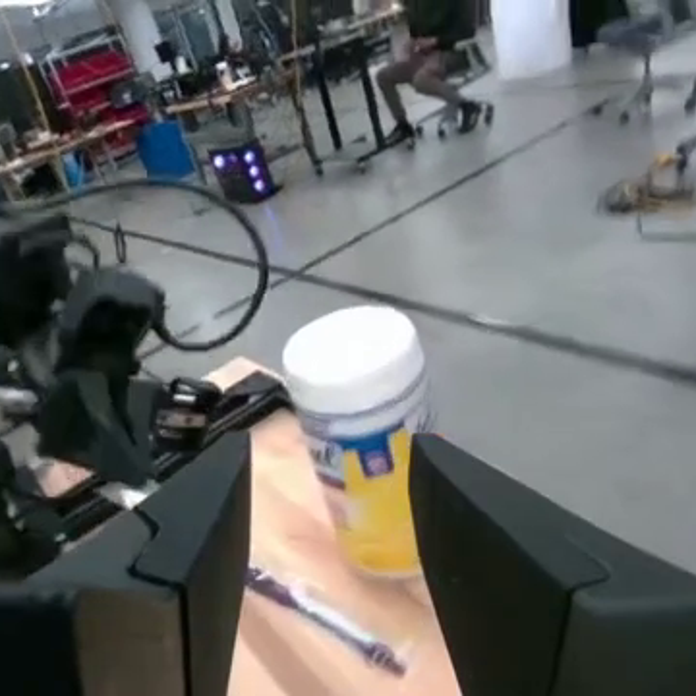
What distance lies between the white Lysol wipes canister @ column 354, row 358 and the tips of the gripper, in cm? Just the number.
35.0
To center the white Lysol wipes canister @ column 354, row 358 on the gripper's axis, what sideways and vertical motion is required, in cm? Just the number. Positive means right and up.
[4.8, -10.9]
